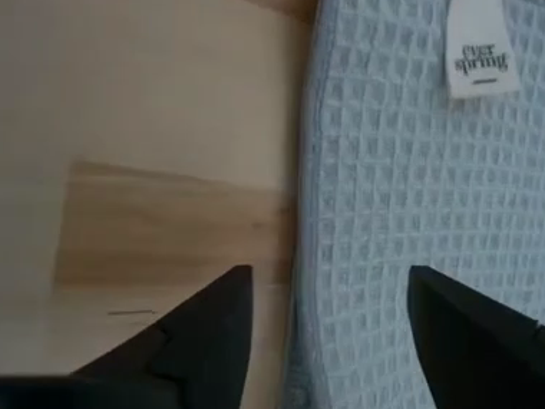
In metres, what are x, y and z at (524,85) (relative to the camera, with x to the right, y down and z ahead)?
(0.090, -0.043, 0.162)

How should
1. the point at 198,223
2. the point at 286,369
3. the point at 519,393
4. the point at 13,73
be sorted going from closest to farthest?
the point at 519,393 < the point at 13,73 < the point at 198,223 < the point at 286,369

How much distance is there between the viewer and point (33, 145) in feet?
0.334

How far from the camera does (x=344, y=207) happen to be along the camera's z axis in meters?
0.136

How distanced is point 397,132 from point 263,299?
6.4 cm

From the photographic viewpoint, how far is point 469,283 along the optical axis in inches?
6.55

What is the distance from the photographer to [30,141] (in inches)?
3.99

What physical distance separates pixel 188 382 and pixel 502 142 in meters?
0.146

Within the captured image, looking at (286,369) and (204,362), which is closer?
(204,362)

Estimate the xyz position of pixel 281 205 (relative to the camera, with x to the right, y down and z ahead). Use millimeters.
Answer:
(3, 0, 131)

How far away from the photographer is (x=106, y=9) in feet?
0.336

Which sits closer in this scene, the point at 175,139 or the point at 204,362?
the point at 204,362

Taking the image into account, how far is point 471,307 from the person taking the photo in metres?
0.078

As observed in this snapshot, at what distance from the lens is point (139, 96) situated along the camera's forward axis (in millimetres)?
109

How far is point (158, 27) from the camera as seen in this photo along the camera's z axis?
0.108 meters

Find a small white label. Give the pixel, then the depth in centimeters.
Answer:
(479,42), 14.6 centimeters

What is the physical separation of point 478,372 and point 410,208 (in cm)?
8.2

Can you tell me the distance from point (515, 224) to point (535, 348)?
124mm
